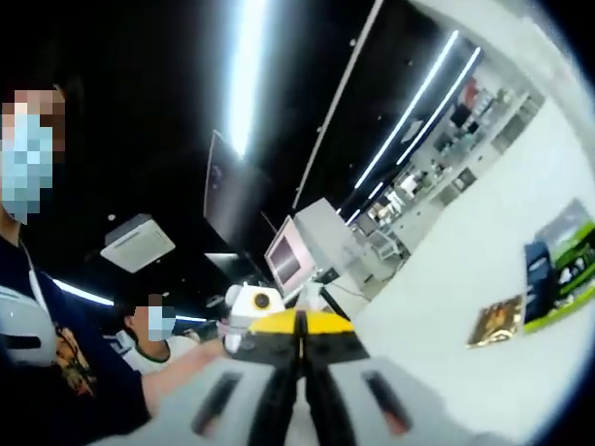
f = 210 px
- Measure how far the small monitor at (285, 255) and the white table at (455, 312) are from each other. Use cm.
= 70
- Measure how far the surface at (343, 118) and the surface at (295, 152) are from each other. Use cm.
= 101
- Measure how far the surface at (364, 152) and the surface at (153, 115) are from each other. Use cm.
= 408
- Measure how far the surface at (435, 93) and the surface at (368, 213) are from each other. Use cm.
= 360
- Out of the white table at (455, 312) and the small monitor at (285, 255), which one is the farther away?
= small monitor
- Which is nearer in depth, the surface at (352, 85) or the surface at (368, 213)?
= surface at (352, 85)
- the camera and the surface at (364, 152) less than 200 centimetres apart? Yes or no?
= no
